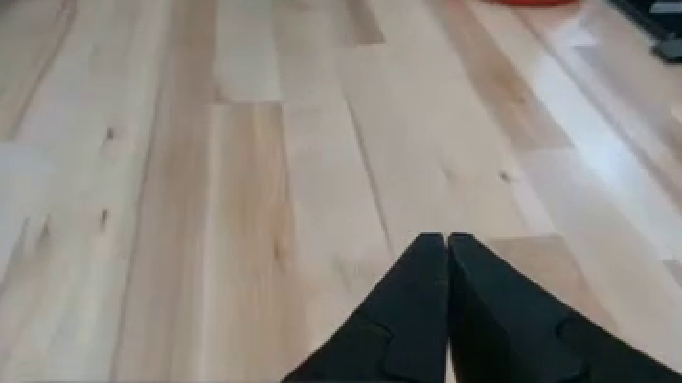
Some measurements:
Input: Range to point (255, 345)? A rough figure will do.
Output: 262 mm.
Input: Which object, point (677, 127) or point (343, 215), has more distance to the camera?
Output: Point (677, 127).
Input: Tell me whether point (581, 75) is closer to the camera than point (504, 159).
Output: Nope.
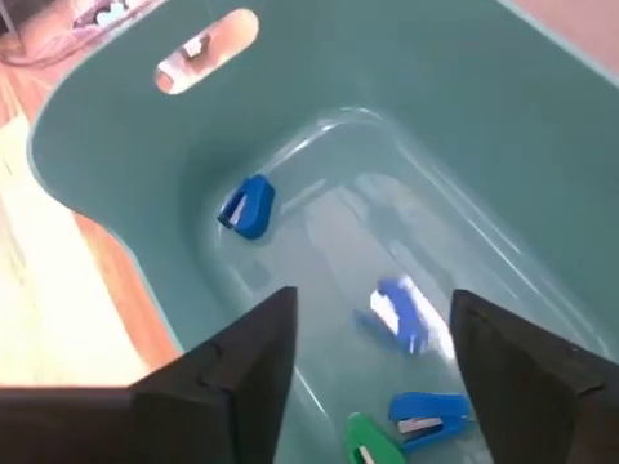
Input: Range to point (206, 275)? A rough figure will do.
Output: 257 mm.
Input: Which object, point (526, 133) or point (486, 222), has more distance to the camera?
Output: Point (486, 222).
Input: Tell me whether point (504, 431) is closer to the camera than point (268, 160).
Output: Yep.
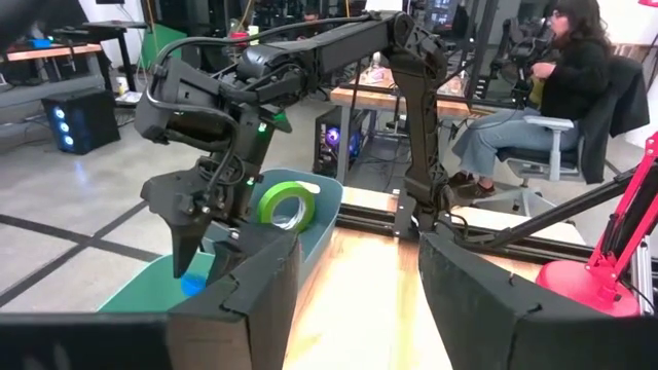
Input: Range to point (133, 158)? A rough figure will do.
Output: 2868 mm.
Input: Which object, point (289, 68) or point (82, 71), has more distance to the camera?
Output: Point (82, 71).
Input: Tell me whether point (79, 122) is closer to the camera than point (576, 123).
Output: Nope.
